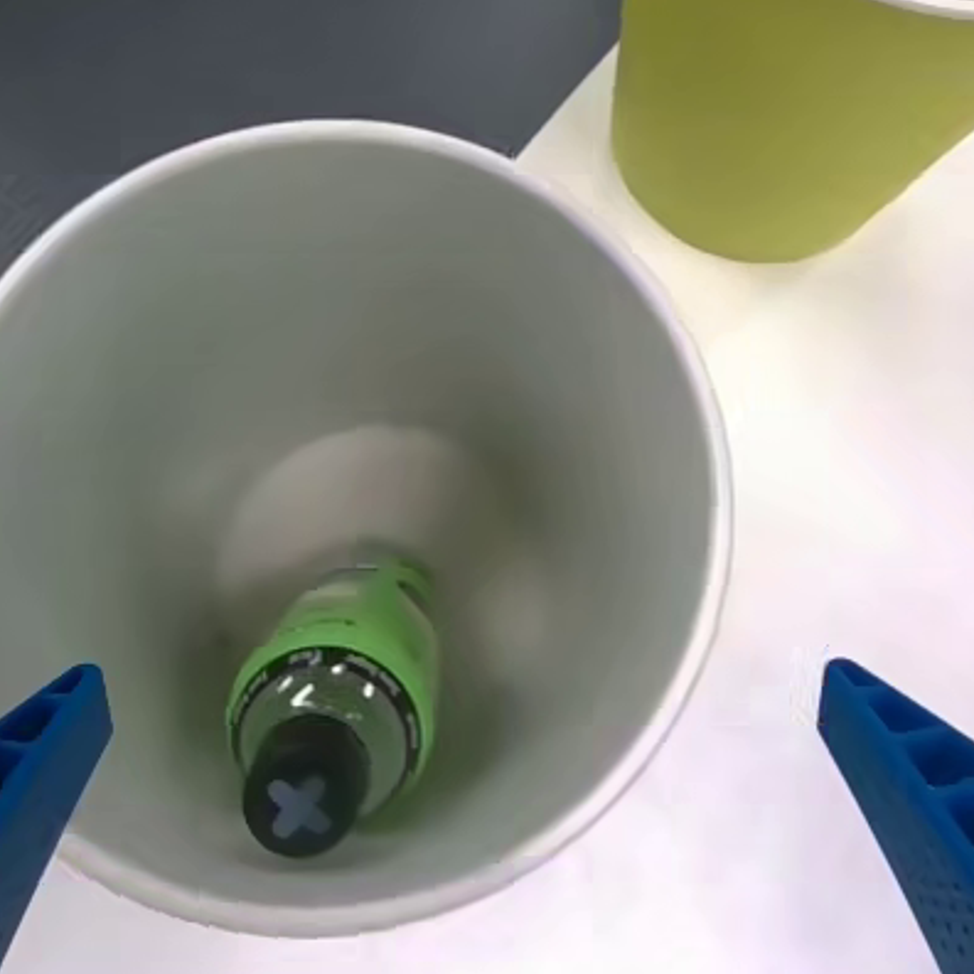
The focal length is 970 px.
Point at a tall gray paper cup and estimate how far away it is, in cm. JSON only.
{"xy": [500, 313], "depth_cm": 33.4}
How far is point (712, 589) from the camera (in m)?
0.239
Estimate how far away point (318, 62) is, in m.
1.445
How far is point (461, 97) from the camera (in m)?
1.433
